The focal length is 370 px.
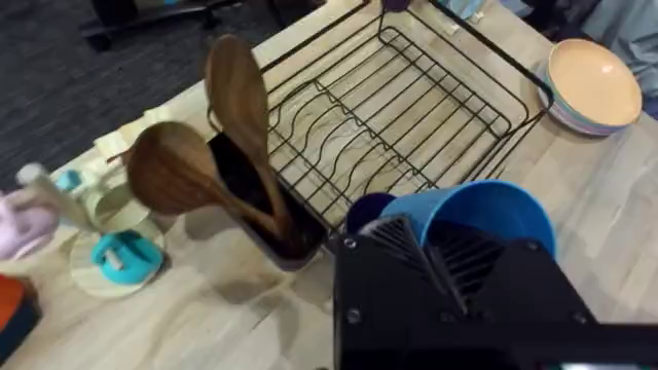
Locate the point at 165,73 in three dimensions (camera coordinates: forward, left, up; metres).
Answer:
(1.568, 0.674, 0.484)

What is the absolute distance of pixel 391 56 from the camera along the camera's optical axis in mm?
645

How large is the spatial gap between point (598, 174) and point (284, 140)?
0.519 metres

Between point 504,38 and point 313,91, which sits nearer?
point 313,91

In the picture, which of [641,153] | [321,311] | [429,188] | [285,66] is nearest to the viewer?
[321,311]

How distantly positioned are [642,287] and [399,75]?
1.585 ft

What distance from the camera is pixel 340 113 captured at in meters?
0.580

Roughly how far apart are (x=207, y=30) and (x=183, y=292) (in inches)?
60.72

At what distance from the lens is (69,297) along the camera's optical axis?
1.384ft

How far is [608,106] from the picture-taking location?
25.64 inches

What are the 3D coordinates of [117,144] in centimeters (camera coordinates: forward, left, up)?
(44.0, 24.5, 5.2)

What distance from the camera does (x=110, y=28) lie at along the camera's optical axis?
1.528 meters

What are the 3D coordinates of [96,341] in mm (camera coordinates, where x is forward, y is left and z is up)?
(409, 251, -167)

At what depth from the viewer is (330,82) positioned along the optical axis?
1.971 ft

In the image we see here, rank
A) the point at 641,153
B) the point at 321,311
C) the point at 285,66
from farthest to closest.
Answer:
1. the point at 641,153
2. the point at 285,66
3. the point at 321,311

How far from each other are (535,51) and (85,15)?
5.824ft

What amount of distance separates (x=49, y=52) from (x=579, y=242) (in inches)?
74.77

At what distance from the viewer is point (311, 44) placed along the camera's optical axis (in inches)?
24.74

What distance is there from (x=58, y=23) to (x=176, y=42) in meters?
0.491

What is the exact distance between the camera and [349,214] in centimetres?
38.8

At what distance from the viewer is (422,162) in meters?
0.568

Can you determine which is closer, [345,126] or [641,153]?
[345,126]

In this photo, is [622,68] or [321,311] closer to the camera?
[321,311]
